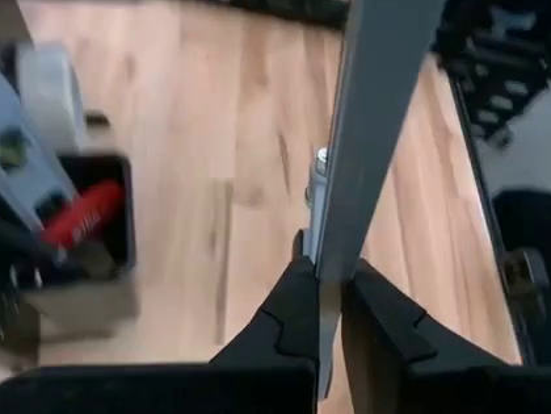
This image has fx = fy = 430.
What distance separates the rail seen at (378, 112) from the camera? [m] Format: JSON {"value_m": 0.061}
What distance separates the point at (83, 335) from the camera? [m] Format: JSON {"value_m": 0.408}
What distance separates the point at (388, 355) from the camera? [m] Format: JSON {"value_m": 0.063}
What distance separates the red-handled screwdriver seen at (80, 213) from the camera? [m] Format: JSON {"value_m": 0.296}
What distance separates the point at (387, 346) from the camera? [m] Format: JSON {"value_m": 0.064}
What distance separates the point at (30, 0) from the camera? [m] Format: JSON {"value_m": 0.594}
